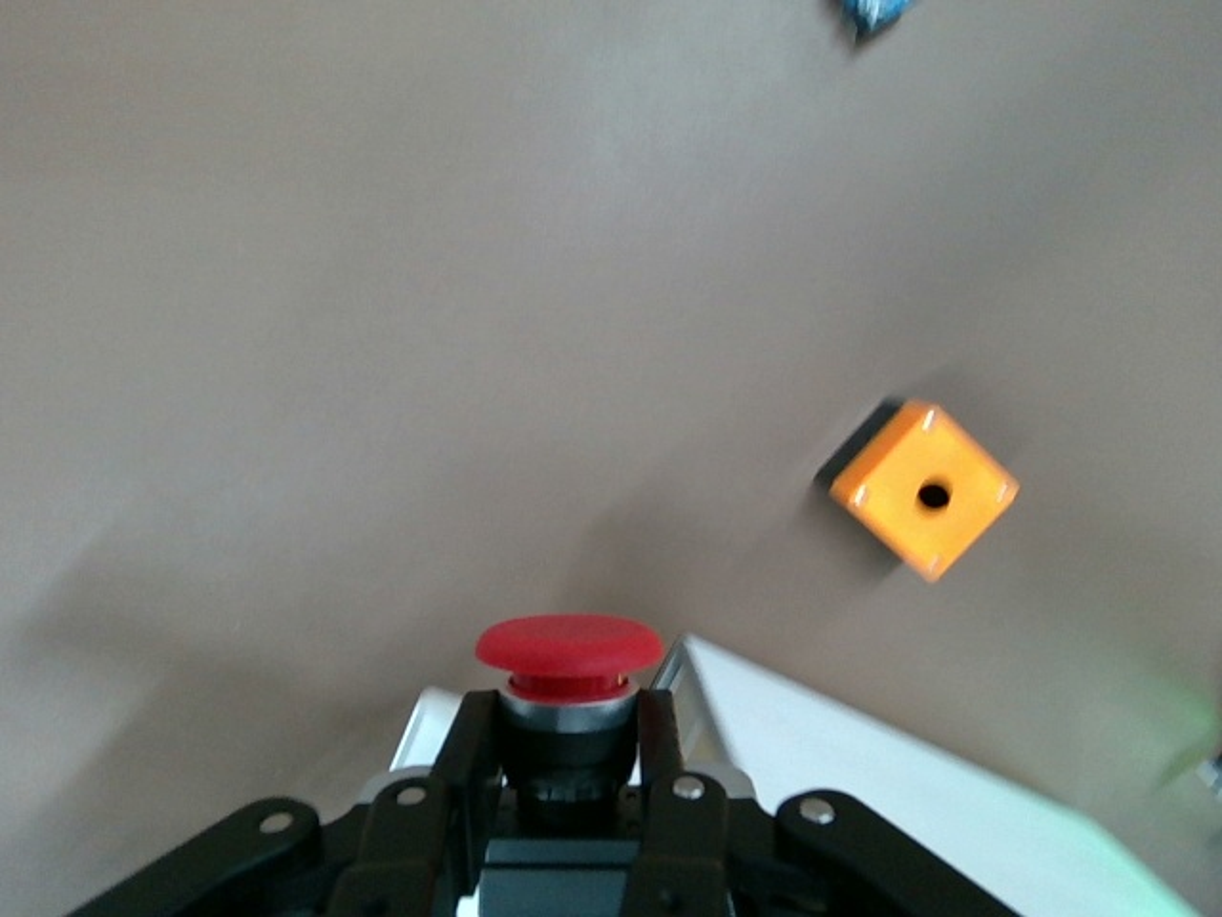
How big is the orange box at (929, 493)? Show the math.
Physical span ~ 9.9 cm
Edges: (862, 429), (976, 538)
Span in pixels = sqrt((976 - 862)**2 + (538 - 429)**2) = 158 px
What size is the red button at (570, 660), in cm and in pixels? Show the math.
Physical span ~ 3.6 cm
Edges: (482, 660), (657, 660)
Span in pixels = 657 - 482 = 175 px
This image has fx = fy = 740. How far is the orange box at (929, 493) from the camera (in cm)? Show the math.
Depth = focal length * physical span / span in pixels = 740 * 9.9 / 158 = 46.4 cm
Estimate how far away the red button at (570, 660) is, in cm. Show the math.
Depth = focal length * physical span / span in pixels = 740 * 3.6 / 175 = 15.2 cm
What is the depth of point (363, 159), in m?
0.439
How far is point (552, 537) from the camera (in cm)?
49.6
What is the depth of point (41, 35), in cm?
41.5
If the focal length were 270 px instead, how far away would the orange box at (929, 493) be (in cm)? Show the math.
Depth = focal length * physical span / span in pixels = 270 * 9.9 / 158 = 16.9 cm
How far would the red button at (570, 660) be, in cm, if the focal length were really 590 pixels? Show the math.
Depth = focal length * physical span / span in pixels = 590 * 3.6 / 175 = 12.1 cm
